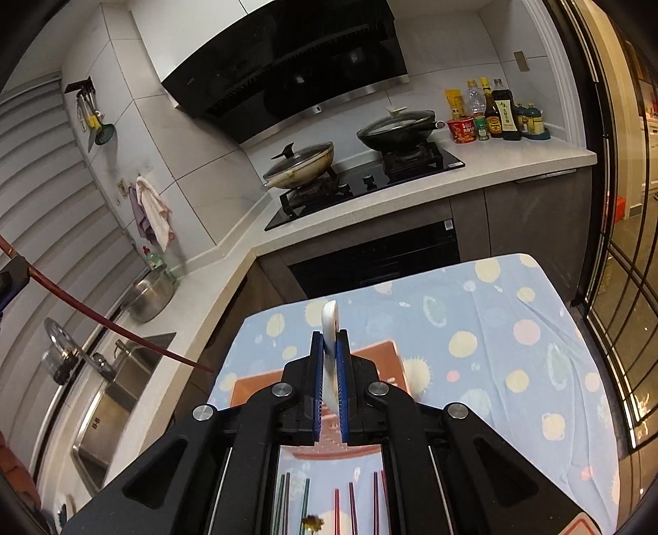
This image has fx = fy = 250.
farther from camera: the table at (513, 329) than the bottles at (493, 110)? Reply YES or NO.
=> NO
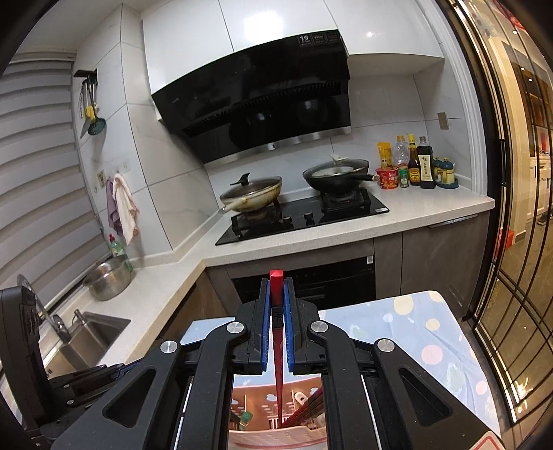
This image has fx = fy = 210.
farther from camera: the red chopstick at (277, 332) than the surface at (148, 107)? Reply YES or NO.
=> NO
